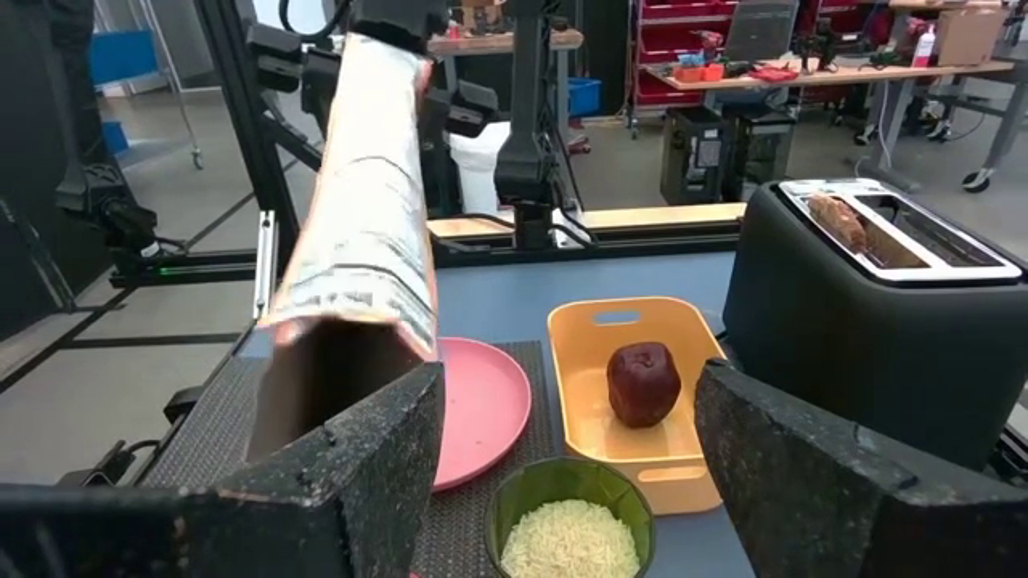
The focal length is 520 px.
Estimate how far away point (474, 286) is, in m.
0.705
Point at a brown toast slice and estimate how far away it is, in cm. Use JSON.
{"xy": [850, 217], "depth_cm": 39.3}
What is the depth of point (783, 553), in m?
0.075
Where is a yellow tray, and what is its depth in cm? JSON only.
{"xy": [691, 347], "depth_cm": 49.1}
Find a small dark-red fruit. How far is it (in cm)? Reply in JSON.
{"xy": [644, 382], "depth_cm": 42.4}
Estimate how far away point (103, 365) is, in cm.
200.8
